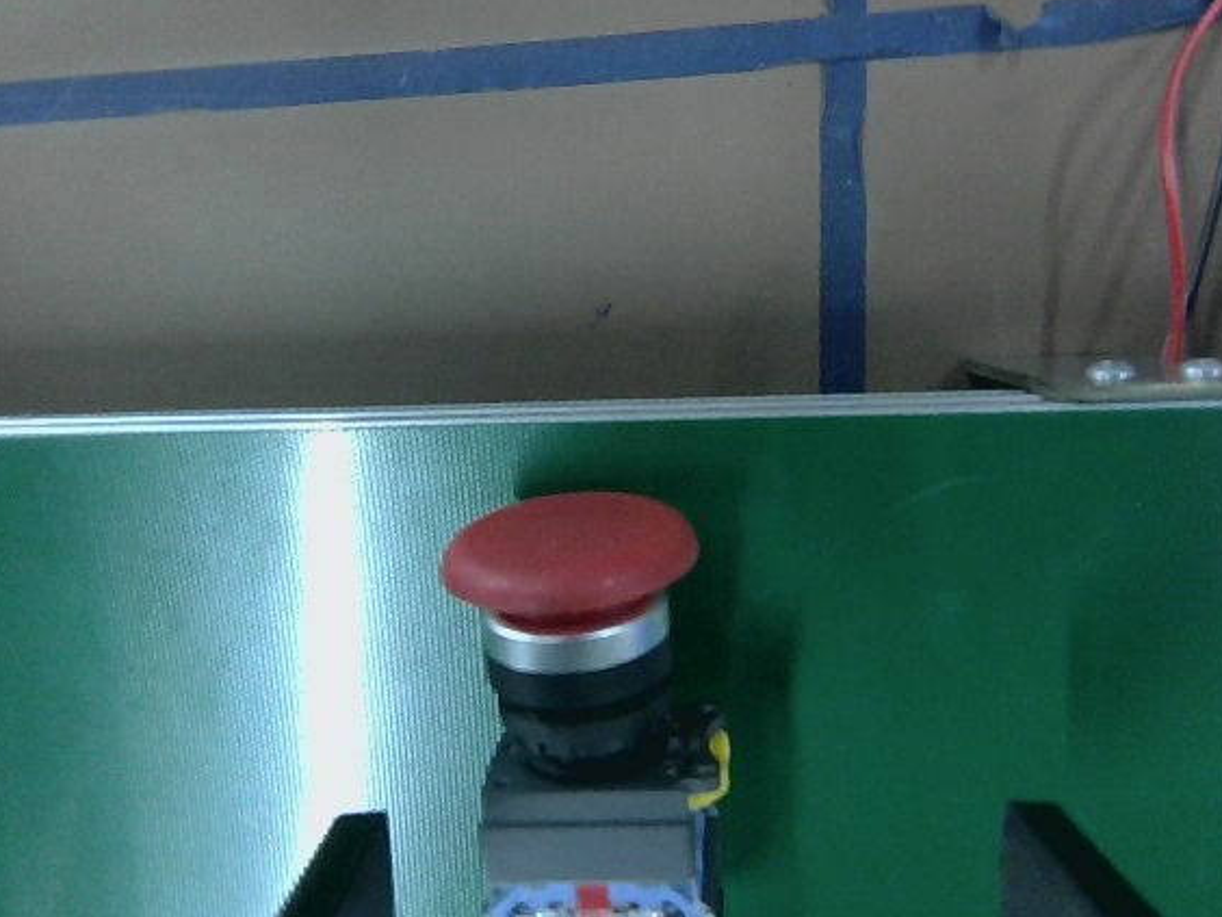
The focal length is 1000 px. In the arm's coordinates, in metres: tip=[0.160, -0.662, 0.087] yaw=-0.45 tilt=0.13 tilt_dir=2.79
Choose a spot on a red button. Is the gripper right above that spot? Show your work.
Red button: at (570, 560)
Going straight down, the gripper lands at: (691, 838)
Gap right in the image ≈ -0.017 m
Gap up in the image ≈ 0.046 m
Image right, in the arm's axes = (cos(yaw), sin(yaw)) = (cos(-0.45), sin(-0.45)) = (0.900, -0.435)
Image up, in the arm's axes = (-sin(yaw), cos(yaw)) = (0.435, 0.900)
Move = gap right × image right + gap up × image up = -0.017 × (0.900, -0.435) + 0.046 × (0.435, 0.900) = (0.005, 0.049) m
Target = tip + move = (0.160, -0.662) + (0.005, 0.049) = (0.165, -0.613) m
Length of the move = √(0.005² + 0.049²) = 0.049 m
Lined up (within 0.02 m)? 0.049 ≥ 0.02, so no
